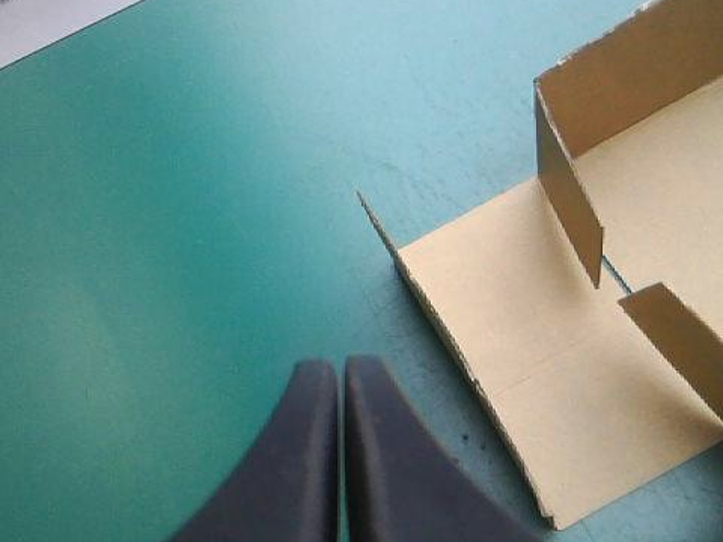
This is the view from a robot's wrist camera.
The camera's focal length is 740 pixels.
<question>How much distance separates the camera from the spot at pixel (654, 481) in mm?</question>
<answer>399 mm from the camera.</answer>
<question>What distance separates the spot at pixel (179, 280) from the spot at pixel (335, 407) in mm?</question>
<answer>About 414 mm, straight-line.</answer>
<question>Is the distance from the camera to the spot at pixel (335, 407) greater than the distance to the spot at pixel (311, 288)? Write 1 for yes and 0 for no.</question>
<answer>0</answer>
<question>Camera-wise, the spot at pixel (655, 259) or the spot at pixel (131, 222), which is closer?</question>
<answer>Going with the spot at pixel (655, 259).</answer>
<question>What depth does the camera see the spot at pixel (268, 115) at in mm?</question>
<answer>Close to 538 mm.</answer>
